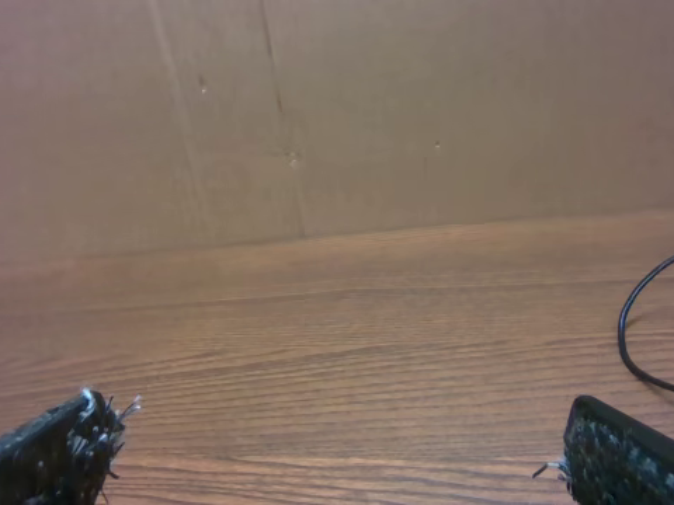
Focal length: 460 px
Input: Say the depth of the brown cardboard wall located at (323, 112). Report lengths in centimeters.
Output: 58
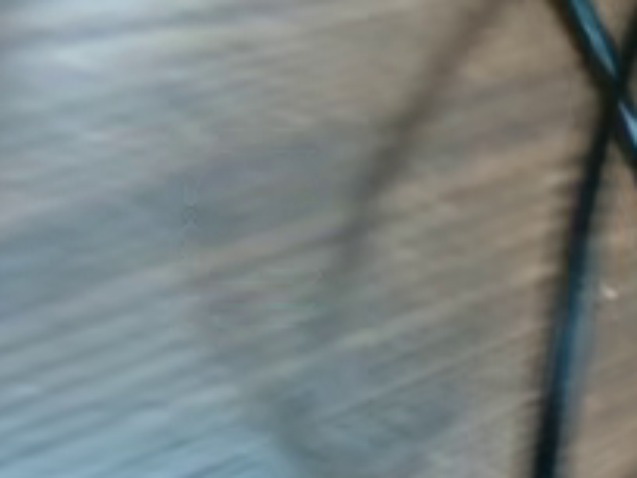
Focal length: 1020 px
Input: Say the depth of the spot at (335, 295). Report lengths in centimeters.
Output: 16
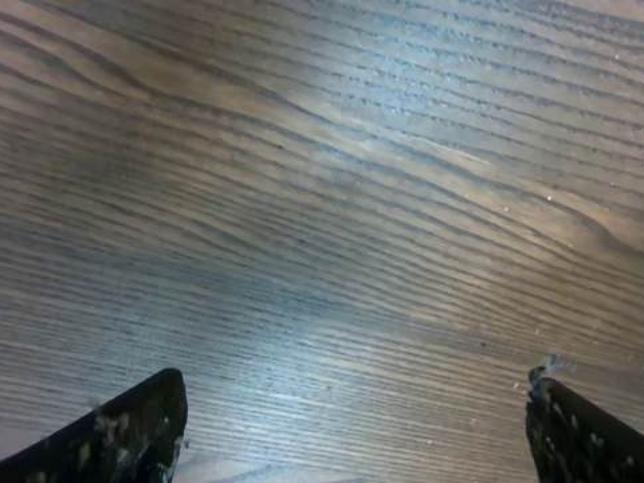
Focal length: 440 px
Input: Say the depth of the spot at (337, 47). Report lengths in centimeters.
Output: 15
